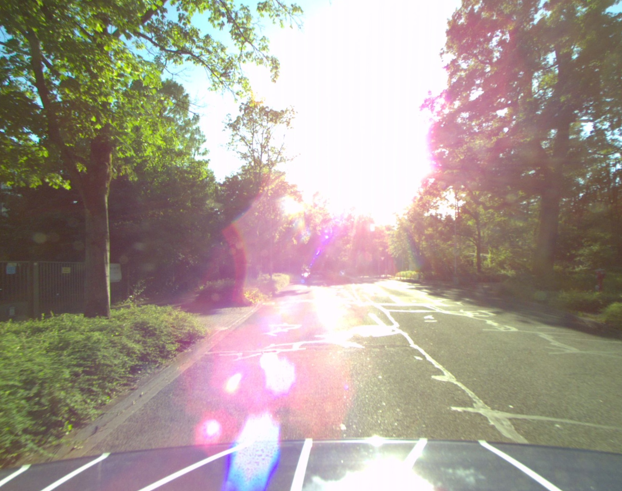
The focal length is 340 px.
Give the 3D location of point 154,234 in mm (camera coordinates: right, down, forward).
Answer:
(-6967, -436, 15037)

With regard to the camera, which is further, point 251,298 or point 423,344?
point 251,298

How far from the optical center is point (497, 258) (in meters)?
31.2

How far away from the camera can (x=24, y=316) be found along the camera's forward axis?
9.07 m

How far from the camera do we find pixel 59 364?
4069mm

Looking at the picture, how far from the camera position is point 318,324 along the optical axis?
1006 cm

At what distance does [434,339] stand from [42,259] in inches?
597

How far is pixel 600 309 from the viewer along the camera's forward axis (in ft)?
36.0

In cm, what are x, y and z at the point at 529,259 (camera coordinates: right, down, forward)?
(1823, 128, 2844)

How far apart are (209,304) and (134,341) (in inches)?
380

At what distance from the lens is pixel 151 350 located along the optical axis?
5.34 m

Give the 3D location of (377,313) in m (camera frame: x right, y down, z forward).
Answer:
(2.63, 2.76, 13.37)

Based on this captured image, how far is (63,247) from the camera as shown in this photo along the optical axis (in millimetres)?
13148

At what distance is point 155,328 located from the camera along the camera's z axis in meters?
6.22

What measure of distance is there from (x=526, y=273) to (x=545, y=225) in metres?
9.01

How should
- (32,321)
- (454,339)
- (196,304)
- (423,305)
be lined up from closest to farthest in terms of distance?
(454,339), (32,321), (196,304), (423,305)

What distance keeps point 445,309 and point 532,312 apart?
10.9ft

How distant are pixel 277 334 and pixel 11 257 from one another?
41.5ft

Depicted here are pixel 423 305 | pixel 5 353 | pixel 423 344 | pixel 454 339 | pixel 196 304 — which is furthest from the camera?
pixel 423 305

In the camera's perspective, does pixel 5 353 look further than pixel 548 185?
No

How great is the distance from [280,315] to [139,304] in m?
7.16

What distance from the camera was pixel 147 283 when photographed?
53.3ft

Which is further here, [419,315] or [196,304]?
[196,304]
